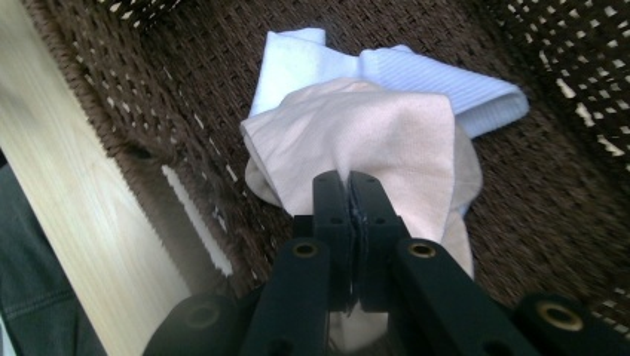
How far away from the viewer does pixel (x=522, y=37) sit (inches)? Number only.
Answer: 9.4
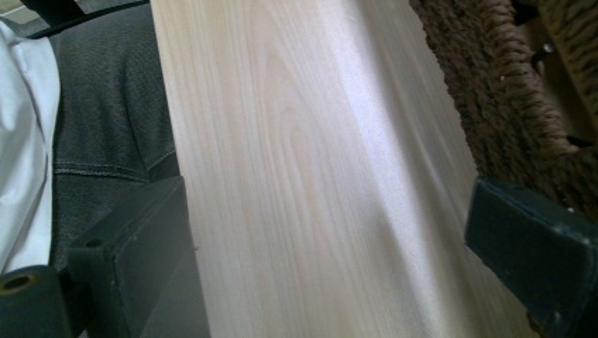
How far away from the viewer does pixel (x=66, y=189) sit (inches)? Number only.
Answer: 10.0
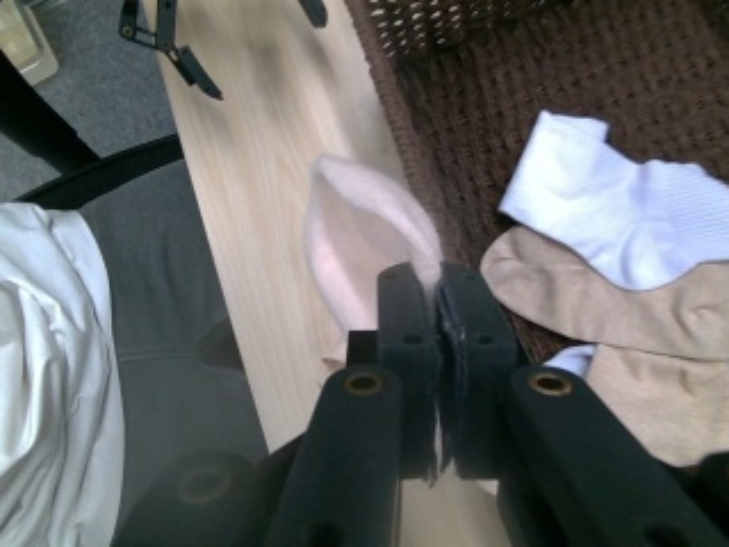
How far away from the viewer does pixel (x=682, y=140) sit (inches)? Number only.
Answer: 13.0
